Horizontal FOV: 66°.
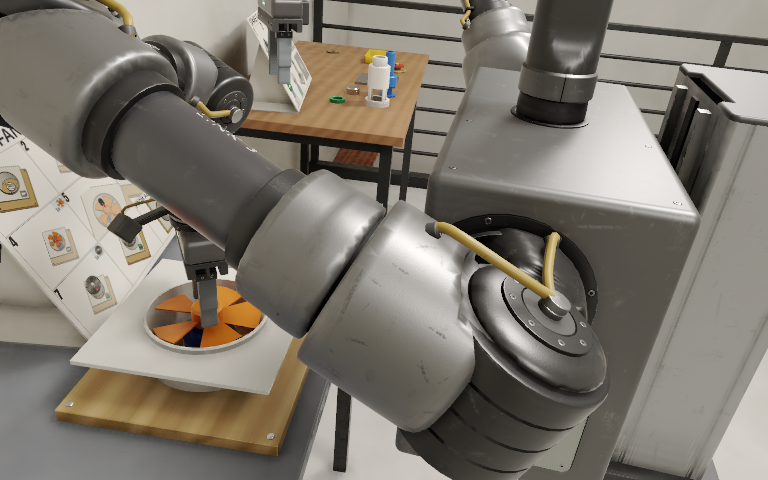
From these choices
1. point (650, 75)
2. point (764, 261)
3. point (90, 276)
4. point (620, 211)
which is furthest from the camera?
point (650, 75)

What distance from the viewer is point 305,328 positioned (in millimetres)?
324

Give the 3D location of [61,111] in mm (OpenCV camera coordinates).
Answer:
(-182, -73, 333)

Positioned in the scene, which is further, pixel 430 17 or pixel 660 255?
pixel 430 17

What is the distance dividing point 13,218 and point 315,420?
469 millimetres

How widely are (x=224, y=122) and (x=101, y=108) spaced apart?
0.270m

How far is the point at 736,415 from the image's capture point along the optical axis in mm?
1952

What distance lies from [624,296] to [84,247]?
2.495 feet

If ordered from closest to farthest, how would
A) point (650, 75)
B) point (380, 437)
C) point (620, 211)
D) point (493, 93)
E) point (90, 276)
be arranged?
point (620, 211), point (493, 93), point (90, 276), point (380, 437), point (650, 75)

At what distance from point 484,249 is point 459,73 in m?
3.969

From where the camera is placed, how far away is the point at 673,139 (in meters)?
0.544

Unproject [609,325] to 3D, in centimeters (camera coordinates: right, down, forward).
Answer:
(15.8, 6.0, 41.3)

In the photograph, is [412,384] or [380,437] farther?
[380,437]

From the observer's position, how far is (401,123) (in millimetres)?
1802

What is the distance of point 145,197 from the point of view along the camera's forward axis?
105.3 centimetres

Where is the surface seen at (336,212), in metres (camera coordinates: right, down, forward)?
(-0.026, -0.015, 0.318)

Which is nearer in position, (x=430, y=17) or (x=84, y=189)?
(x=84, y=189)

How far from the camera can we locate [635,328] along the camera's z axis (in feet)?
1.345

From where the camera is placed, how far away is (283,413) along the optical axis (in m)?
0.716

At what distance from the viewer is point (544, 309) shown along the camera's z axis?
0.317m

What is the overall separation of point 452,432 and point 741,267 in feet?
0.976

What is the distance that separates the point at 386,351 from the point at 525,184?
15.7 centimetres

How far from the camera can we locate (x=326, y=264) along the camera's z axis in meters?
0.307
